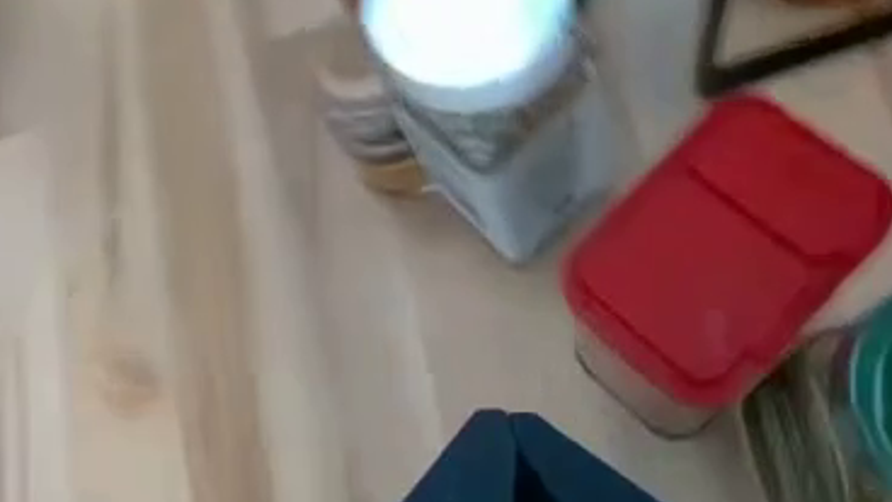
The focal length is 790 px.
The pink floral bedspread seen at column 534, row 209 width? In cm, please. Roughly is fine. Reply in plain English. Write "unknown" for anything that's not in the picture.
unknown
